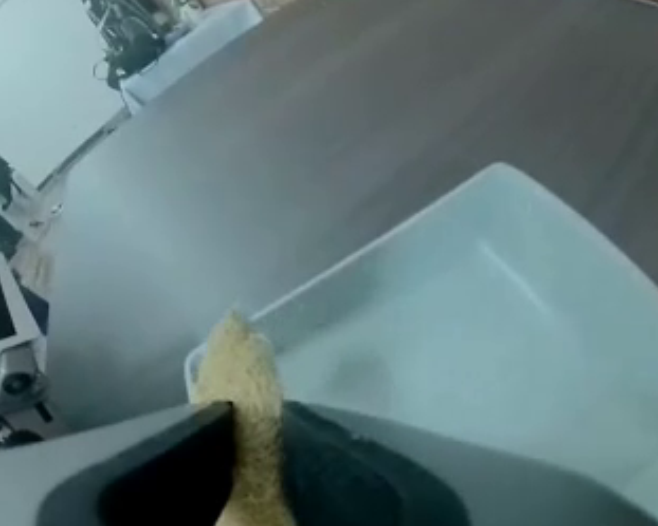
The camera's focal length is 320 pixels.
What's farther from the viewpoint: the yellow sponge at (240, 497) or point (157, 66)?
point (157, 66)

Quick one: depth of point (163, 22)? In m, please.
1.030m

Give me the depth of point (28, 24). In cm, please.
189.5cm

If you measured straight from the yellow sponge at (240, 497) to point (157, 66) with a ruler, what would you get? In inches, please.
48.4in

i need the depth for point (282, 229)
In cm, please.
23.9cm

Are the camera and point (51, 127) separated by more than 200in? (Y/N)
N

